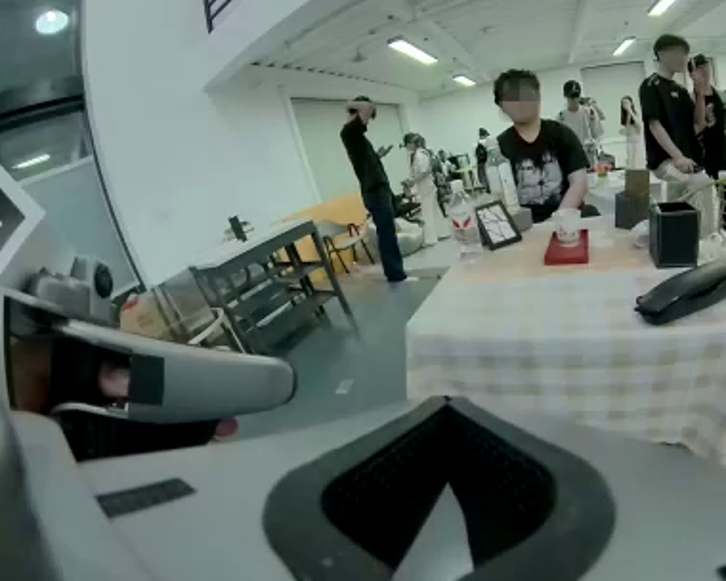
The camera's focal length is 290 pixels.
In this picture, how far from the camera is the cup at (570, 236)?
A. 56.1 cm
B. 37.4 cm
A
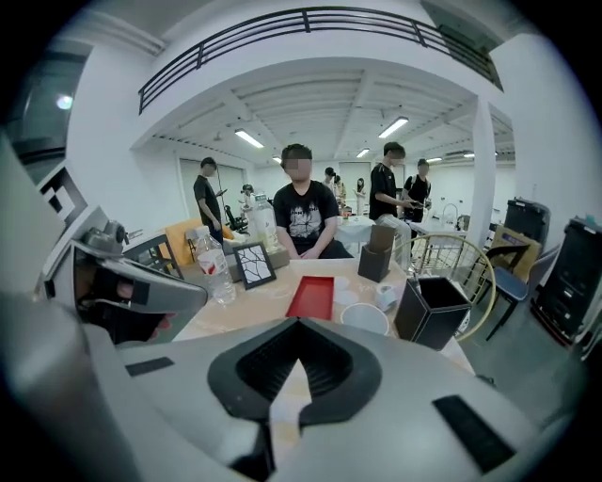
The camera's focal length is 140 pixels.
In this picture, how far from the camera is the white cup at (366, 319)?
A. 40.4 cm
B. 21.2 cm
B
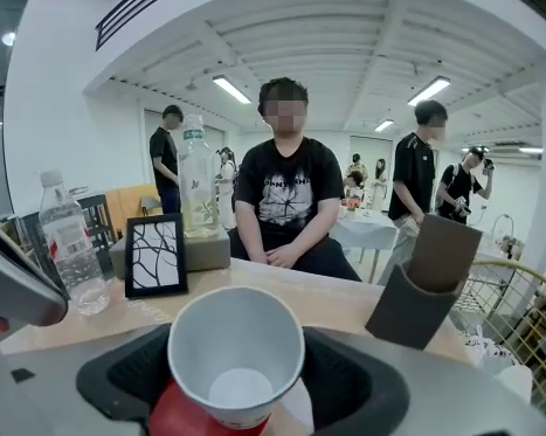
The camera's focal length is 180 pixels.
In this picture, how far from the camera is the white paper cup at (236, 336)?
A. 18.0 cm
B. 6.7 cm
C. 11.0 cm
C
